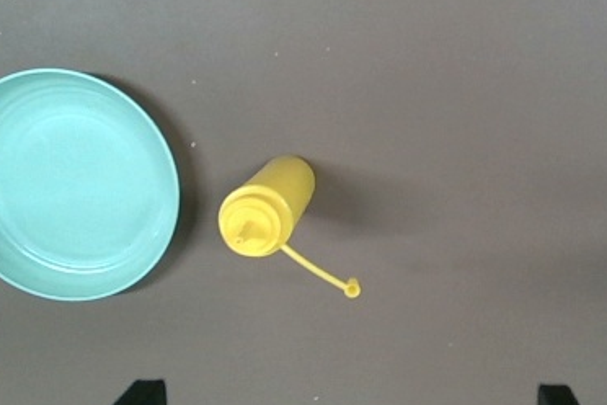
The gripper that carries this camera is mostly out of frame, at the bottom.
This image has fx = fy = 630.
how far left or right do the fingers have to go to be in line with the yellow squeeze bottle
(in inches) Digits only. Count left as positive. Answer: +2.9
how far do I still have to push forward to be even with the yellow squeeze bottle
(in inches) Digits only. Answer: 9.2
